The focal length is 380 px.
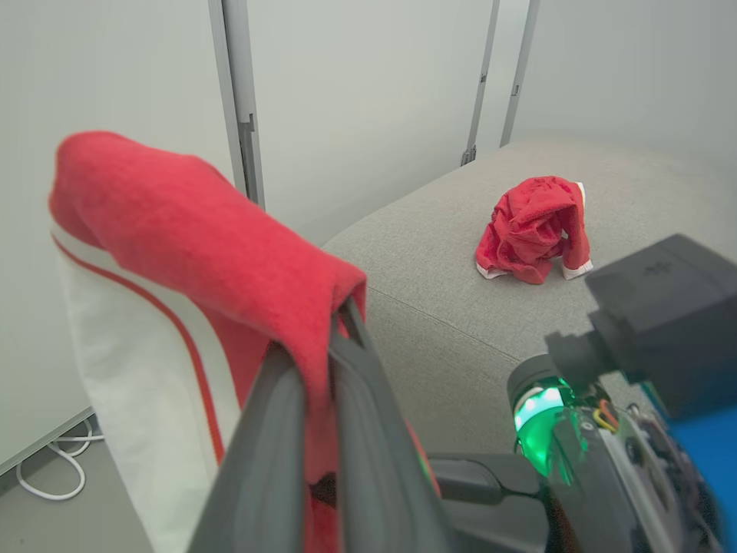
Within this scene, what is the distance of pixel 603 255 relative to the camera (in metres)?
0.548

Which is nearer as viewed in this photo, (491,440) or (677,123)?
(491,440)

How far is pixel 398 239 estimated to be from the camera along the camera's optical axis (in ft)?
1.938

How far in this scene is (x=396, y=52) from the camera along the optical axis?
0.967 m

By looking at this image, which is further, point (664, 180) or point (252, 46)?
point (664, 180)

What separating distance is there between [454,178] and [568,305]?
463 millimetres

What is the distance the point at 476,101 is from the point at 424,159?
0.367 metres

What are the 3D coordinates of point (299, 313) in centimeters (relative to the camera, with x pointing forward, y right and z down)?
(7.7, -1.4, 0.8)

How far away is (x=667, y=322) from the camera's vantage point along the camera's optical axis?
0.084 meters

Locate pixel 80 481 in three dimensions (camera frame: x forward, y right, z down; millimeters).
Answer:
(591, -494, 355)

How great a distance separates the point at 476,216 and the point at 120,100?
1.897ft

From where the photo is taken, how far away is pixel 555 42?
48.35 inches

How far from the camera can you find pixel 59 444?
0.636m

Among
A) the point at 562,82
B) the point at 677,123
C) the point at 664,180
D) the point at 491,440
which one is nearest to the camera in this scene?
the point at 491,440

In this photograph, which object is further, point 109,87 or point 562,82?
point 562,82

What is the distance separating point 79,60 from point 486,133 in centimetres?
140.0

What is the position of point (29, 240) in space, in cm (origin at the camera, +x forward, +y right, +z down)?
(46.4, -46.9, -4.9)

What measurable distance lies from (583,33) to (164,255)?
4.907 ft

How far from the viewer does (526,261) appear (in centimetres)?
47.3

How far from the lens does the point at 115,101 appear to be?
1.633 ft

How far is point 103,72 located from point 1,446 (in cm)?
59.5

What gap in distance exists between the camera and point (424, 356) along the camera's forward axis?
0.478 meters

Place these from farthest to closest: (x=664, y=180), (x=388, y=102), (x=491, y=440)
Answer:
(x=388, y=102) → (x=664, y=180) → (x=491, y=440)
